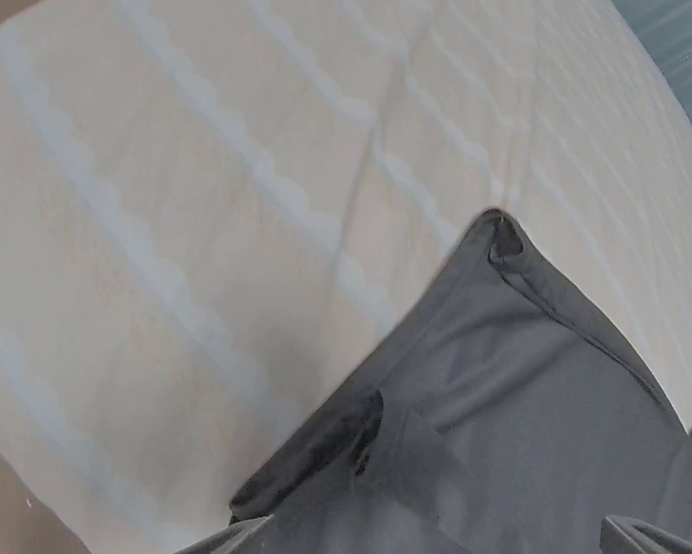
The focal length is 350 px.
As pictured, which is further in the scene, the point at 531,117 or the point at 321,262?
the point at 531,117

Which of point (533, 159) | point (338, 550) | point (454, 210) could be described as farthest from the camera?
point (533, 159)

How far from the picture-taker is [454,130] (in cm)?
26.7

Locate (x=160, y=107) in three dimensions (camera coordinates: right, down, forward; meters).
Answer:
(-0.105, -0.096, 0.189)

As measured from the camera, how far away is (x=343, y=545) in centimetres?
13.9

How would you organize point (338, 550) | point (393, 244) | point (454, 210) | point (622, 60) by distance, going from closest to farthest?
1. point (338, 550)
2. point (393, 244)
3. point (454, 210)
4. point (622, 60)

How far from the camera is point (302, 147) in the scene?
21.2 cm

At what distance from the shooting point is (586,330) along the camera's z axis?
0.784 feet

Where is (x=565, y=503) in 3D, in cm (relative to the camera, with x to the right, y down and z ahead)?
(15.7, 16.5, 19.0)

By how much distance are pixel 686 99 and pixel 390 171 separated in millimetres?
1484

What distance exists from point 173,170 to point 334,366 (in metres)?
0.131

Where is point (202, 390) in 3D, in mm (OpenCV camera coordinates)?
(-66, 48, 153)

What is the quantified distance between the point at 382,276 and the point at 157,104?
0.161 metres

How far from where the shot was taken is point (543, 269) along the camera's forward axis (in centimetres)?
22.2

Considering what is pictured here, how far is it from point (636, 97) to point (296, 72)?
0.680m

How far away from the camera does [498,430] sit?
0.188 m

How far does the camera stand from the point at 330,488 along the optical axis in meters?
0.146

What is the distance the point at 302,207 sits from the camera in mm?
198

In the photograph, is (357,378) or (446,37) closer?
(357,378)

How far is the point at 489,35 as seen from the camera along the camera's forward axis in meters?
0.346

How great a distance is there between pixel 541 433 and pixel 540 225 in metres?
0.170

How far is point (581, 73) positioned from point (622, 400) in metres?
0.470
